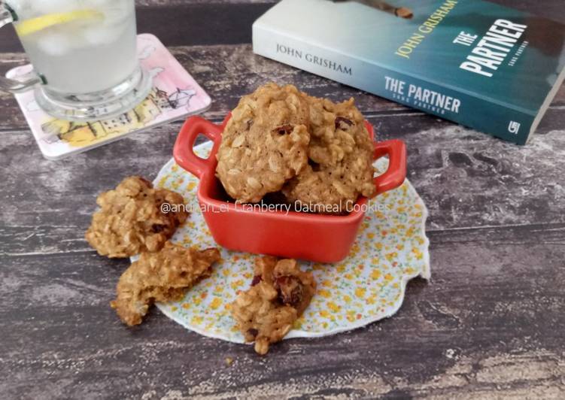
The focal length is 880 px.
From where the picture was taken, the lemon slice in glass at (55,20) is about 51.2 centimeters away.
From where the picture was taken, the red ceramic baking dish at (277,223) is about 43.3 centimeters away.
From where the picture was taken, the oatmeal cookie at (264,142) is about 42.3 centimeters away.
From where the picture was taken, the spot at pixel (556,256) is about 48.3 centimeters away.
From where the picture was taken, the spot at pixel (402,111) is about 57.8 centimeters away.
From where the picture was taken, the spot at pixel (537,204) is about 51.4 centimeters away.
